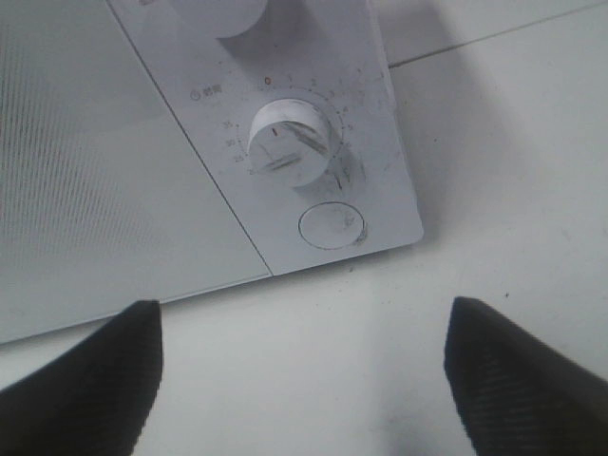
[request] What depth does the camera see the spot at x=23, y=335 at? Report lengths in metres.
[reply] 0.331
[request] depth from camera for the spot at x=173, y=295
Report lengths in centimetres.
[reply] 30.1
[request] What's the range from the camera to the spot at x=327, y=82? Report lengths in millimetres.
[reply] 201
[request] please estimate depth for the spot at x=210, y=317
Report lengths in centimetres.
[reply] 30.5
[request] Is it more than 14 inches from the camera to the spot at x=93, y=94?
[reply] no
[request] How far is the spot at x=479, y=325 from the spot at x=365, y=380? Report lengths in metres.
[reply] 0.150
